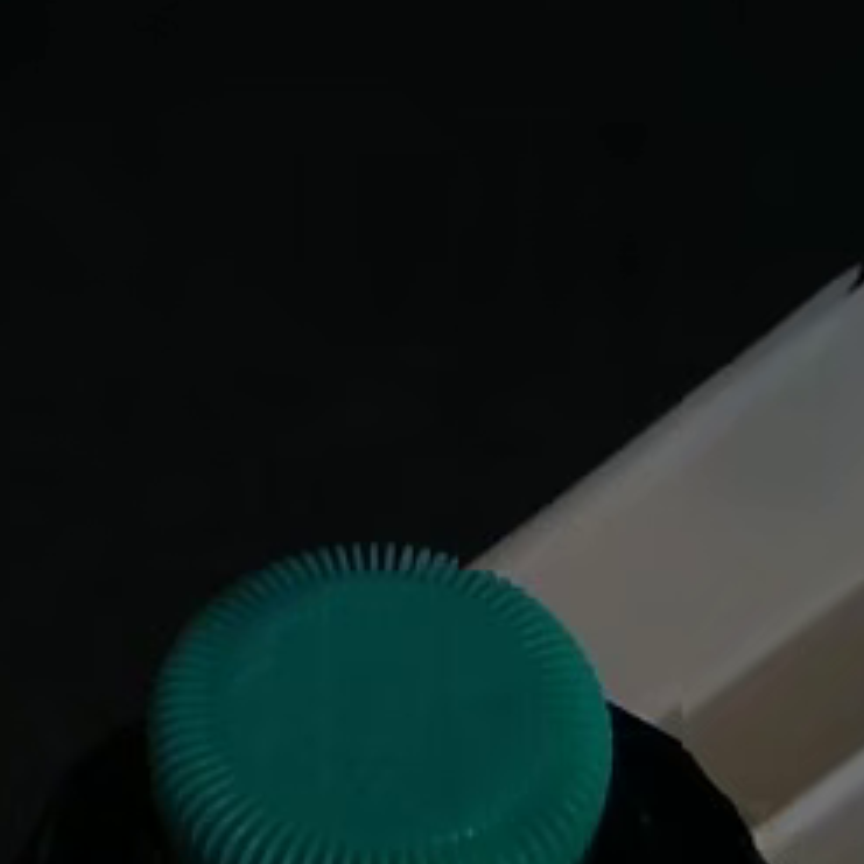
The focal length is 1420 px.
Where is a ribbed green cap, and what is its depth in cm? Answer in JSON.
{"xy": [379, 725], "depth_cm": 8.6}
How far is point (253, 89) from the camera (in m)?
0.532
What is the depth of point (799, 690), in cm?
66.0
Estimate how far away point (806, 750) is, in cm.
64.6
